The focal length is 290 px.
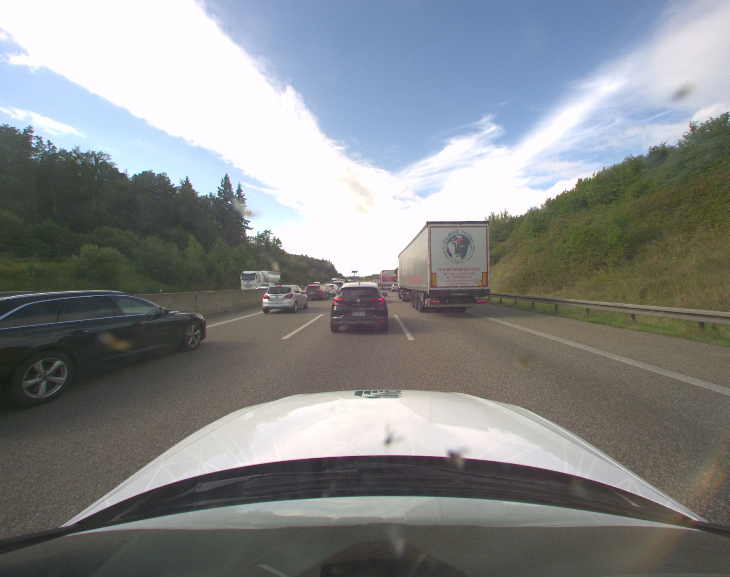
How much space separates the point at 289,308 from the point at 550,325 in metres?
11.5

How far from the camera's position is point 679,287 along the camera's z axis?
37.9 feet

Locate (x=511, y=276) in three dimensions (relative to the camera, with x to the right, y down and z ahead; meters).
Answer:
(15.18, -1.17, 29.08)

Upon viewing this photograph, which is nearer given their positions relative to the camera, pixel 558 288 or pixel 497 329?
pixel 497 329

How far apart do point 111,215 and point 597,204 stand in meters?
94.7

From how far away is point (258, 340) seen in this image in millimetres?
7957

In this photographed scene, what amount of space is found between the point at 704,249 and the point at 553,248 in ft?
41.9

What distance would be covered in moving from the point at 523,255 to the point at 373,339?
2926 cm

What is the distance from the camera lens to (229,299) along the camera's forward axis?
661 inches

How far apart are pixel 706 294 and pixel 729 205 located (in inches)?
342

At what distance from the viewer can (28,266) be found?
2756 centimetres

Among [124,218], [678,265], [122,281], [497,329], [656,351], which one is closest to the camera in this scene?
[656,351]

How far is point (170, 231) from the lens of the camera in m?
74.1

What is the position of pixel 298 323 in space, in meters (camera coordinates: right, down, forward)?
(-2.52, 1.33, 11.09)

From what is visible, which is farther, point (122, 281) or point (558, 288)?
point (122, 281)

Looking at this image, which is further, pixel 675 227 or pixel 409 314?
pixel 675 227

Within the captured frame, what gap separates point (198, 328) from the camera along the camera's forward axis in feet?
23.1

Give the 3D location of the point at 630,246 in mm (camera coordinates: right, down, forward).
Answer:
(16798, -2606, 17461)

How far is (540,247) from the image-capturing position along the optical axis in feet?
92.4

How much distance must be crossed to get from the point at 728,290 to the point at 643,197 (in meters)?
19.4

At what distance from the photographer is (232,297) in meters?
17.1

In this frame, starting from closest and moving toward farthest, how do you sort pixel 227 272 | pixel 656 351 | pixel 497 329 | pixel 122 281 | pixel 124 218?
pixel 656 351 < pixel 497 329 < pixel 122 281 < pixel 227 272 < pixel 124 218

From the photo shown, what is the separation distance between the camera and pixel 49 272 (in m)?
29.3
